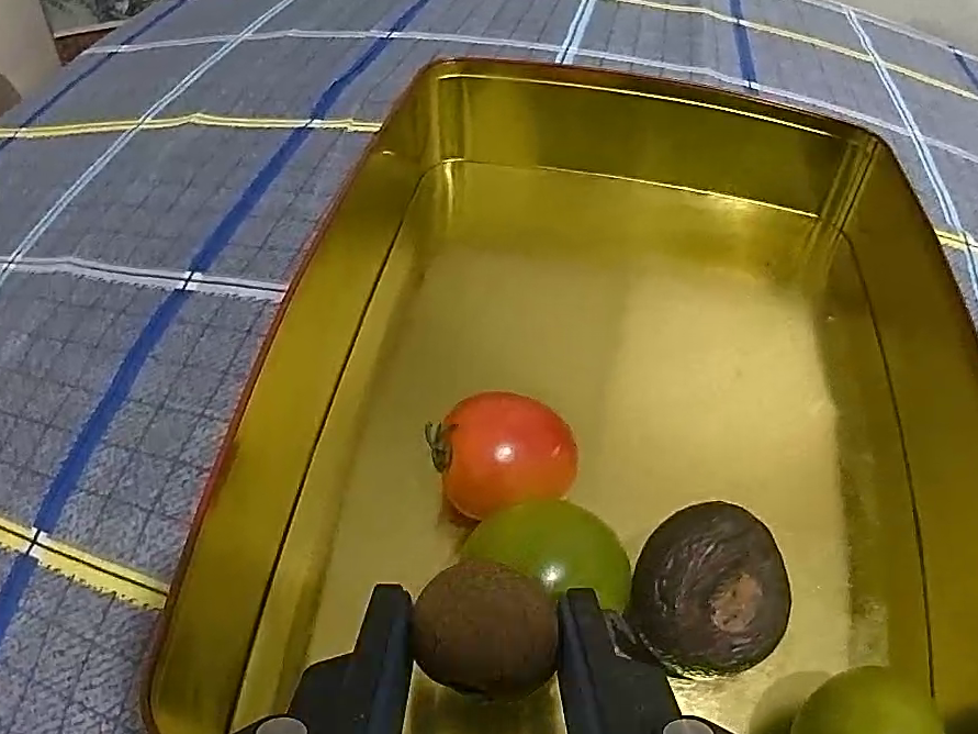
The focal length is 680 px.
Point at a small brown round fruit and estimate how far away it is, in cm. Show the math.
Pixel: (484, 626)
Edges: (413, 617), (559, 639)
Apparent size = √((559 − 413)² + (639 − 617)²) = 148 px
Physical size ≈ 2.5 cm
Depth = focal length × physical size / apparent size = 680 × 2.5 / 148 = 11.5 cm
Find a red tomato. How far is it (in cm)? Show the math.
Pixel: (512, 453)
Edges: (441, 469), (571, 430)
Apparent size = √((571 − 441)² + (469 − 430)²) = 136 px
Physical size ≈ 3.3 cm
Depth = focal length × physical size / apparent size = 680 × 3.3 / 136 = 16.5 cm
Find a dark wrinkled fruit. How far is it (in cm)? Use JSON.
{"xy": [711, 590], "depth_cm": 13.5}
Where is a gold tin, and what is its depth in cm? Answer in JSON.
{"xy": [303, 302], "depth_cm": 15.7}
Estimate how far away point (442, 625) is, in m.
0.106
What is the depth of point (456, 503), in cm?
15.9
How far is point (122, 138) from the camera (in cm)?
29.3
